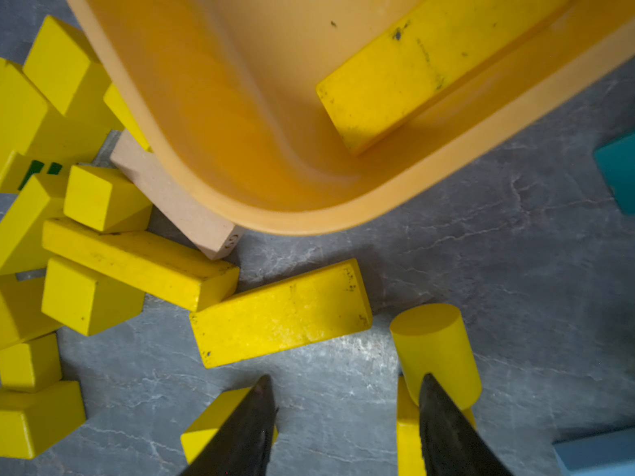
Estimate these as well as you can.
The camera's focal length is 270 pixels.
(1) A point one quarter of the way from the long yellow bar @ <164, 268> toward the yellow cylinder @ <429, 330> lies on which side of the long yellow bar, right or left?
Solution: right
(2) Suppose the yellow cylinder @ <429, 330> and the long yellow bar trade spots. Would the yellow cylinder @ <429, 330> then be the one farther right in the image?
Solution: no
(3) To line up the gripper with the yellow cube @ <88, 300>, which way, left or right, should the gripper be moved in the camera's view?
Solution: left
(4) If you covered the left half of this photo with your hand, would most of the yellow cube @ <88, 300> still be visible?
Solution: no
